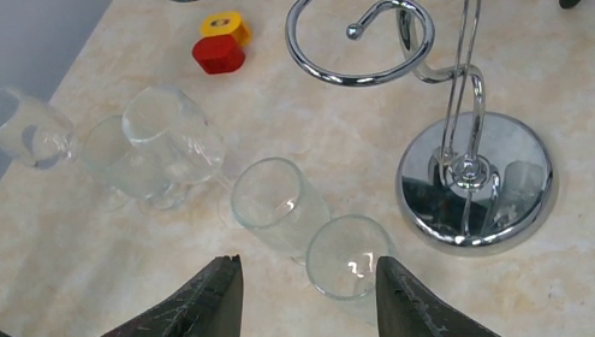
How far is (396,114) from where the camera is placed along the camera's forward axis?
567mm

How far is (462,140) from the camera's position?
0.500m

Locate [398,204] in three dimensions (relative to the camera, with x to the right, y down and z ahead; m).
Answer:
(0.100, 0.035, 0.508)

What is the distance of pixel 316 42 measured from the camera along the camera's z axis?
664 millimetres

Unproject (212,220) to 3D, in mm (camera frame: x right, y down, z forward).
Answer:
(-96, 60, 591)

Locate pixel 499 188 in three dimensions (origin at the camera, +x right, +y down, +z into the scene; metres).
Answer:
(0.183, 0.018, 0.462)

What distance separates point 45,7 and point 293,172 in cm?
63.2

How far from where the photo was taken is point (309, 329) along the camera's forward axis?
48.7 centimetres

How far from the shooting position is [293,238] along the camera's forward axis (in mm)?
459

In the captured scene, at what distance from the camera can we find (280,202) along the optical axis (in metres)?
0.462

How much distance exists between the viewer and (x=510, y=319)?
0.424m

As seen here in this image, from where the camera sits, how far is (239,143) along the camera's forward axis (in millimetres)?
631

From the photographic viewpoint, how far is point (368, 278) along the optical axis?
0.417 meters

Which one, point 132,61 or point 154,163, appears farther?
point 132,61

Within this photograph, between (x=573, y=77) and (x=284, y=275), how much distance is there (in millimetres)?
350

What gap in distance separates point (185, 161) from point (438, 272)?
249 millimetres

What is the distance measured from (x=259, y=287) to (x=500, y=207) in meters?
0.248

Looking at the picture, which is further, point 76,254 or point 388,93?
point 76,254

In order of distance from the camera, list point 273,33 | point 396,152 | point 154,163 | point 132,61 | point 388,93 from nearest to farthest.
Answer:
point 154,163 < point 396,152 < point 388,93 < point 273,33 < point 132,61

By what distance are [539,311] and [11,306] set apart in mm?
604

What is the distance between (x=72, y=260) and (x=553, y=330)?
0.540m

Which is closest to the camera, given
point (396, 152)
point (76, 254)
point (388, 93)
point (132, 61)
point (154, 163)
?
point (154, 163)

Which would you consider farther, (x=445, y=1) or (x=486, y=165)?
(x=445, y=1)
